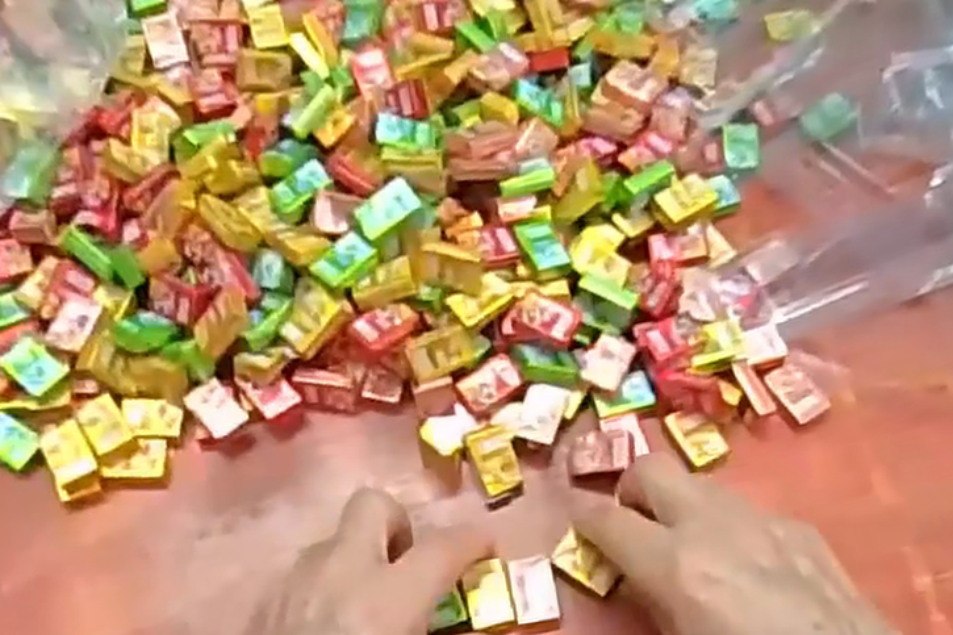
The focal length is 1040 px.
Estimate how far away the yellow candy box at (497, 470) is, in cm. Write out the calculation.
Opposite edges: (480, 426), (512, 498)
True size ≈ 3.2 cm
Apparent size = √((512 - 480)² + (498 - 426)²) = 79 px
Depth = focal length · true size / apparent size = 1040 · 3.2 / 79 = 42.1 cm
